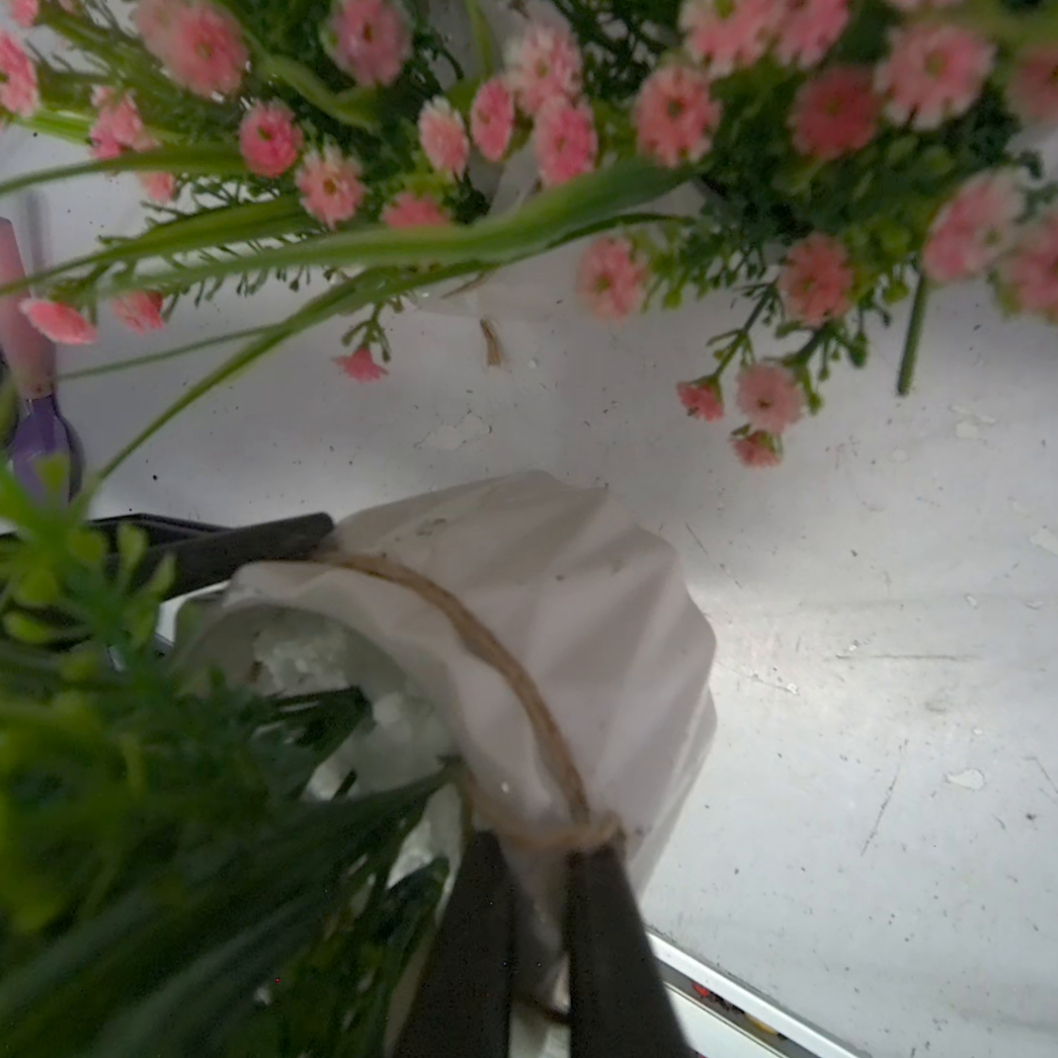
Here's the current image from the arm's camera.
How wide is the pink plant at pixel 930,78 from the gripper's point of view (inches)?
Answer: 0.4
